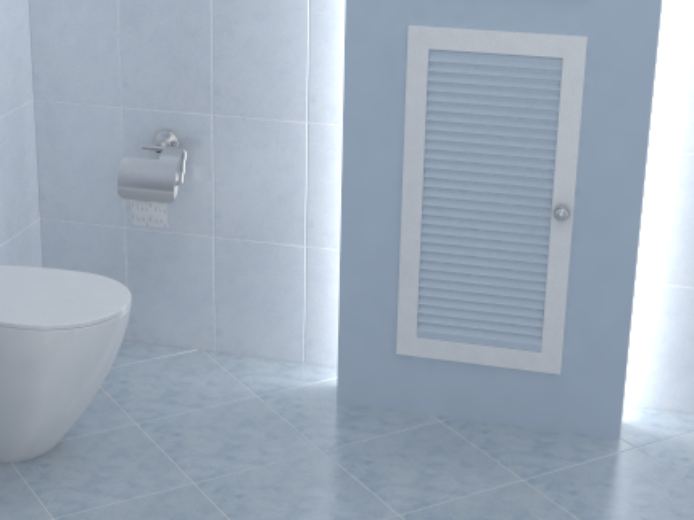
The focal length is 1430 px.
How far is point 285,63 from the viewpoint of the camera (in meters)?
3.56

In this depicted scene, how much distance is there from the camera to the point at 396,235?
343cm

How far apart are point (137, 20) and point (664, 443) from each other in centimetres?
167

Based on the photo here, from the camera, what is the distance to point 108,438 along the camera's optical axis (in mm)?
3399

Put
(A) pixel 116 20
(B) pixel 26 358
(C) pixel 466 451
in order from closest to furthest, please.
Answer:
1. (B) pixel 26 358
2. (C) pixel 466 451
3. (A) pixel 116 20

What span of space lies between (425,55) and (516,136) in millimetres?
275

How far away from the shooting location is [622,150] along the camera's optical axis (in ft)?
10.6

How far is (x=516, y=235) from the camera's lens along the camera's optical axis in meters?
3.36

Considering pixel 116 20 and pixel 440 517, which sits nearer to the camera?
pixel 440 517

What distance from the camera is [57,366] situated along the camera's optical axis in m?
3.10

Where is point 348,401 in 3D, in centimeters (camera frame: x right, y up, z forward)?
(0, -36, 361)

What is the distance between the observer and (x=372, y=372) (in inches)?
140

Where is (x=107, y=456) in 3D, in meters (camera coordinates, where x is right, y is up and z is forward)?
(-0.56, -0.46, 3.31)

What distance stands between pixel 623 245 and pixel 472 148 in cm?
41

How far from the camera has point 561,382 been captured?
3452 mm

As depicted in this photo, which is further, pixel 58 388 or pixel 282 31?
pixel 282 31

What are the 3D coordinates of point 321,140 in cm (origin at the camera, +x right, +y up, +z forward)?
(-7, 30, 361)

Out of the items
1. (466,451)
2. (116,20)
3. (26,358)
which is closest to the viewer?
(26,358)

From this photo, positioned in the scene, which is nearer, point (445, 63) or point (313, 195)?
point (445, 63)

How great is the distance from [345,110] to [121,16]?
0.69 meters

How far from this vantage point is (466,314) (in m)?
3.45

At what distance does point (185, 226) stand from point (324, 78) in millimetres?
570

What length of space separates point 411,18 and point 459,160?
35 centimetres
